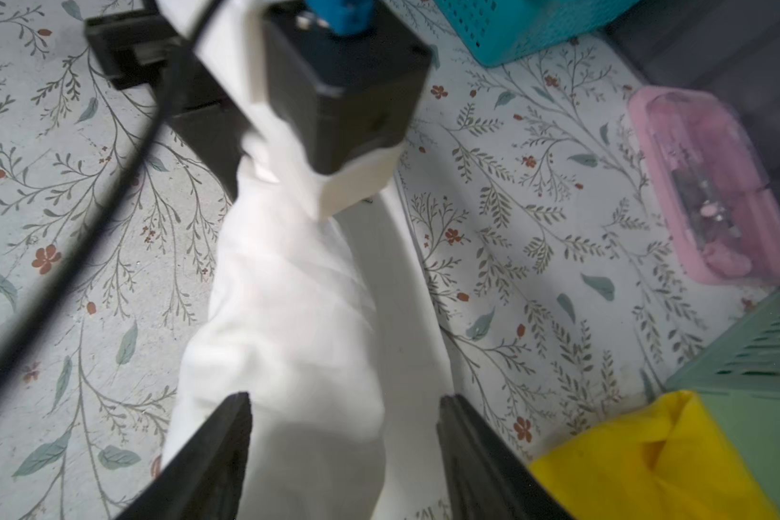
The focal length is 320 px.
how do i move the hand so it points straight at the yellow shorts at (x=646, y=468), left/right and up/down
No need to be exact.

0.20 m to the right; 0.15 m down

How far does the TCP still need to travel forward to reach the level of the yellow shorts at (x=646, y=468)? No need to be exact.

0.07 m

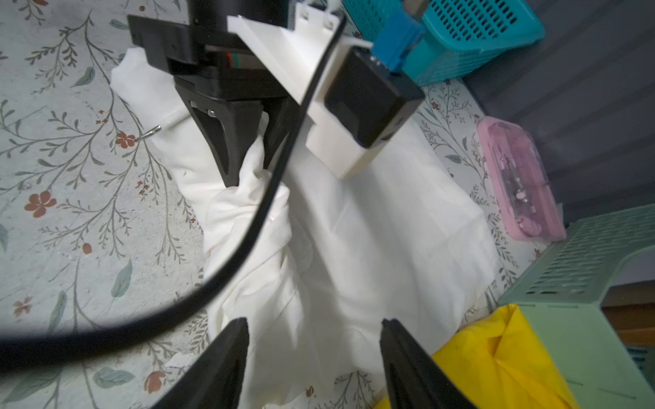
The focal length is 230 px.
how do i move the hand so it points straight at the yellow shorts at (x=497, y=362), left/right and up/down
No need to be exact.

0.19 m to the right; 0.17 m down

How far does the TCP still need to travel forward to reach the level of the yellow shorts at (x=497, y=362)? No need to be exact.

0.09 m

